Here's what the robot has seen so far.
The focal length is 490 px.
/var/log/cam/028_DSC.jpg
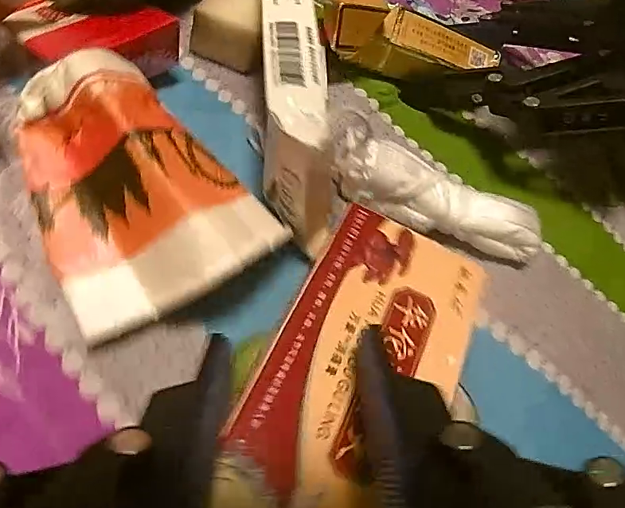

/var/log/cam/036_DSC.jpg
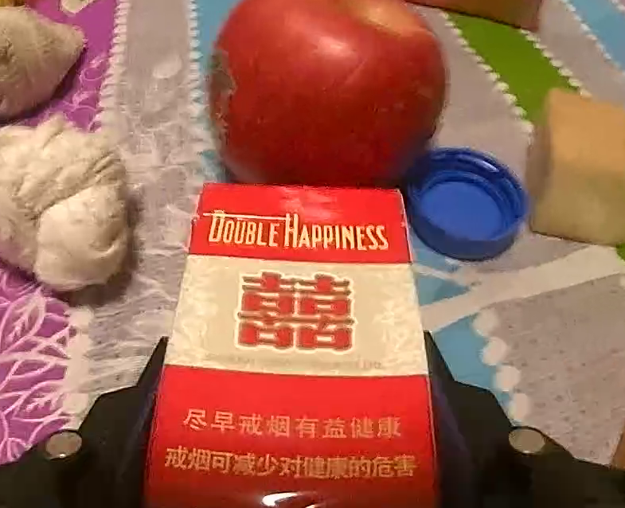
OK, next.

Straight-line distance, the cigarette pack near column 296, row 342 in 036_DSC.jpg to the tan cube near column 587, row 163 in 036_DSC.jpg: 10.9 cm.
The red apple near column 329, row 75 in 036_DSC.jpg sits 12.3 cm from the camera.
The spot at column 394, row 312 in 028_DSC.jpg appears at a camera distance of 13.1 cm.
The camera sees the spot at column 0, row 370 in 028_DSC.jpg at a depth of 11.4 cm.
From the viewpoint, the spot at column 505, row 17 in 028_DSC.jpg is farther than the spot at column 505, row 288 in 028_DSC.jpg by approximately 4.3 cm.
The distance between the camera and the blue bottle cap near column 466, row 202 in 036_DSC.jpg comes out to 15.6 cm.
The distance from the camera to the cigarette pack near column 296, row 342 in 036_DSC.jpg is 10.4 cm.
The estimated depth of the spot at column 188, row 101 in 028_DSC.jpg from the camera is 18.0 cm.
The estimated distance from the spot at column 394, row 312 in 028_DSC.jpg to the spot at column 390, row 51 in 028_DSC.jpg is 12.1 cm.
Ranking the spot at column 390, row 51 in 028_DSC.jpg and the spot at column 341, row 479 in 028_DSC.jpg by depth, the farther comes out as the spot at column 390, row 51 in 028_DSC.jpg.
